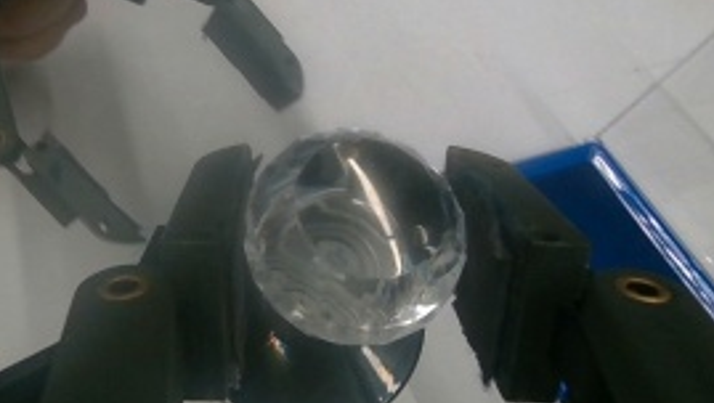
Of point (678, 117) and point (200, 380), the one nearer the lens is point (200, 380).
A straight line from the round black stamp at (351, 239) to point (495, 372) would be 2.8cm long.
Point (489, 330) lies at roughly 8.7cm from the camera.
